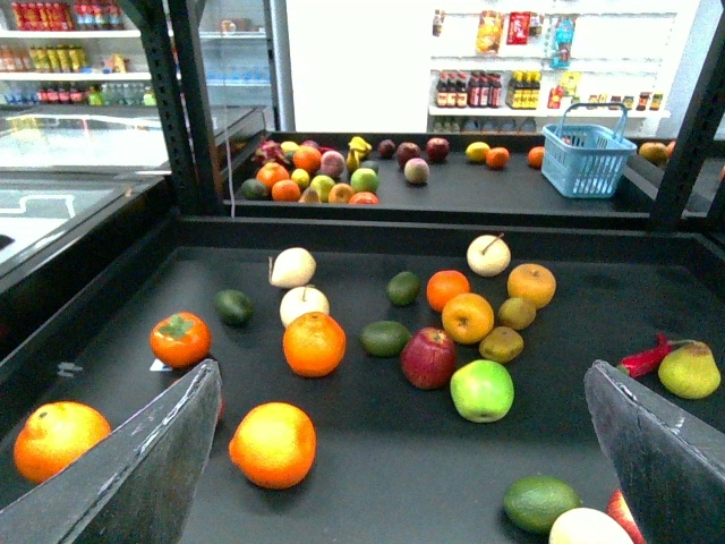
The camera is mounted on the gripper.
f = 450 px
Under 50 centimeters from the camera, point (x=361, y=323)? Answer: No.
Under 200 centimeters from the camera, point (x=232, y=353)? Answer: Yes.
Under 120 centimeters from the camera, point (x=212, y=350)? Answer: Yes.
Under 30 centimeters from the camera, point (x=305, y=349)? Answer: No.
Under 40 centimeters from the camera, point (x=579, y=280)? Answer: No.
